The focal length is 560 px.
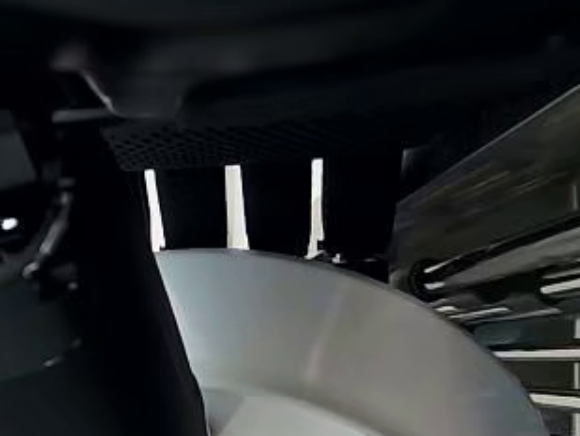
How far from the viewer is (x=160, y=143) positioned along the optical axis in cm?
7.8

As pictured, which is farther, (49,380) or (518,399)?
(518,399)

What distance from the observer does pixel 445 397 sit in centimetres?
10.2

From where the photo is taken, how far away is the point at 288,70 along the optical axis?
54 millimetres

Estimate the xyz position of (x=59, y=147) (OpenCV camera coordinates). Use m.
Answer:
(-0.023, -0.007, 0.055)

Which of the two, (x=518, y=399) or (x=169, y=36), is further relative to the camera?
(x=518, y=399)

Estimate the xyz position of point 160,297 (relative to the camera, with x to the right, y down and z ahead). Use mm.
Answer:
(-15, 9, 64)

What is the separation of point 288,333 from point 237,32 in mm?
58

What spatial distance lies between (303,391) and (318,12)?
0.06 m

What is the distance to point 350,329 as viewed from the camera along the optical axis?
0.10 m

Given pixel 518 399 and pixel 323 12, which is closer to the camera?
pixel 323 12

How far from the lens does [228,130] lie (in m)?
0.07

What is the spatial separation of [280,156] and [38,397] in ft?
0.17

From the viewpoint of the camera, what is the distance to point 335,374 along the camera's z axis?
9.2cm

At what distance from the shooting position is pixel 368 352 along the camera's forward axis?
9.7 centimetres

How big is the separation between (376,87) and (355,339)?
0.05 meters

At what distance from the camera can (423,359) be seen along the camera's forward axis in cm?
10.1

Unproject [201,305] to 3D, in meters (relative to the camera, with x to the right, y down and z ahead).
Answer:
(-0.016, 0.016, 0.104)

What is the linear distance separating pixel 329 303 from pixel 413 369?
0.061ft

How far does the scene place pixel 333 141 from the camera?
8.2cm
